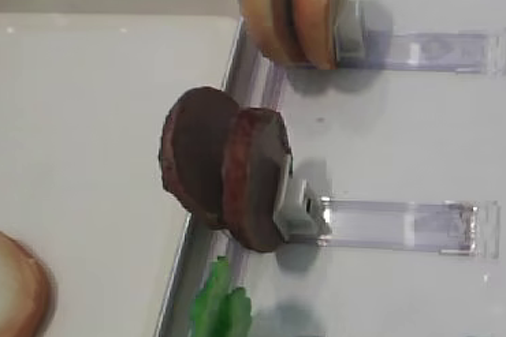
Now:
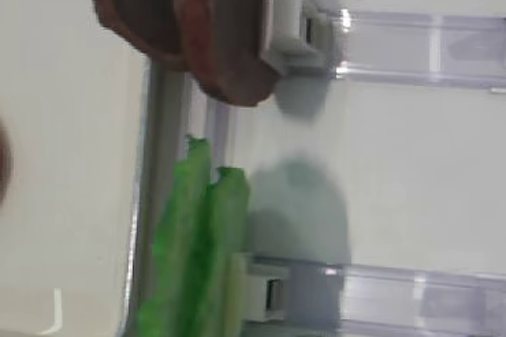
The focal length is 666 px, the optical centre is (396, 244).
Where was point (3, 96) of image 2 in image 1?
[60, 258]
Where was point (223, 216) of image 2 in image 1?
[237, 317]
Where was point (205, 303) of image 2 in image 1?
out of view
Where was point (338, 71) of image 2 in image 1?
[327, 238]
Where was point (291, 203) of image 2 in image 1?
out of view
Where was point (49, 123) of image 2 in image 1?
[94, 278]
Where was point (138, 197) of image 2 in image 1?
[162, 324]
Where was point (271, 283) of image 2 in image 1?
out of view
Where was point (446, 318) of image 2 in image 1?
out of view
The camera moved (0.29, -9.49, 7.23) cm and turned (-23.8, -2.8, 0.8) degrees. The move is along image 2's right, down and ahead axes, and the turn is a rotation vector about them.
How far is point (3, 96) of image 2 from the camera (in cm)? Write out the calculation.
In image 1: (60, 258)
Lens distortion: small
Corrected for the turn = (60, 258) rotated by (23.8, 2.8, -0.8) degrees = (74, -25)
Shift in y = -25 − 96 = -121 px
Pixels from centre = -25 − 244 = -269 px
Depth = (focal length × move down − pixels from centre × move ahead) / shift = (666 × (-9.49) − (-269) × 7.23) / (-121) = (-6320.34 − (-1944.87)) / (-121) = -4375.47 / (-121) = 36.2 cm
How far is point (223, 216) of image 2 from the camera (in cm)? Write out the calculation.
In image 1: (237, 317)
Lens distortion: small
Corrected for the turn = (237, 317) rotated by (23.8, 2.8, -0.8) degrees = (265, 36)
Shift in y = 36 − 216 = -180 px
Pixels from centre = 36 − 244 = -208 px
Depth = (focal length × move down − pixels from centre × move ahead) / shift = (666 × (-9.49) − (-208) × 7.23) / (-180) = (-6320.34 − (-1503.84)) / (-180) = -4816.5 / (-180) = 26.8 cm
